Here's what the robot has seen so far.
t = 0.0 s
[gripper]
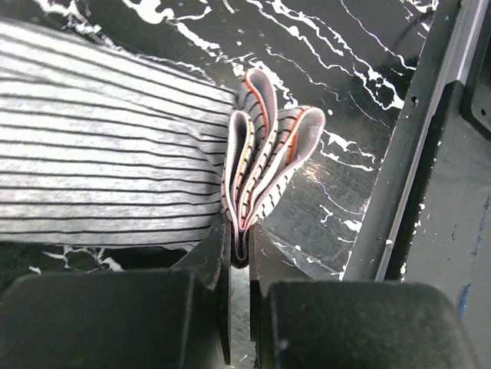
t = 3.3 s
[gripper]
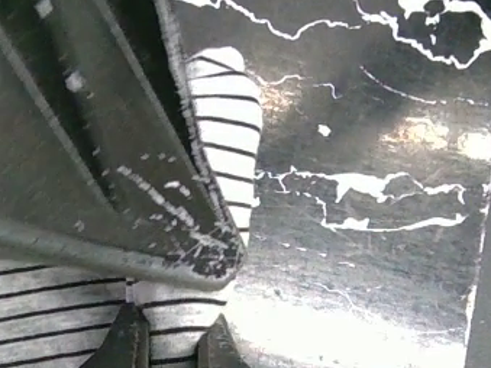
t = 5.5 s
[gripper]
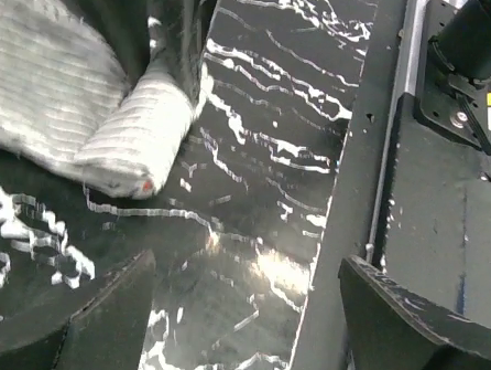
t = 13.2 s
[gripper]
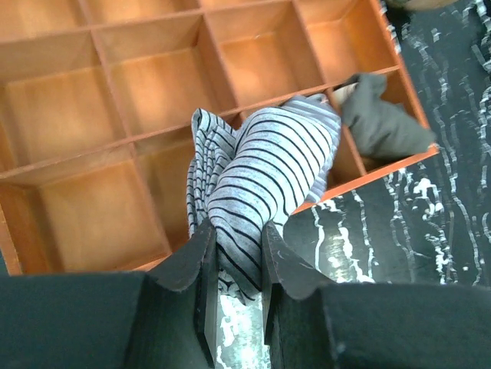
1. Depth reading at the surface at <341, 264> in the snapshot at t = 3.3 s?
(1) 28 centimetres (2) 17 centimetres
2
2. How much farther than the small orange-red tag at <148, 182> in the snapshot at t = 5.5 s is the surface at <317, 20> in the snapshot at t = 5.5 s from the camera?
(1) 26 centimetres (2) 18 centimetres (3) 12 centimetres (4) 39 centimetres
2
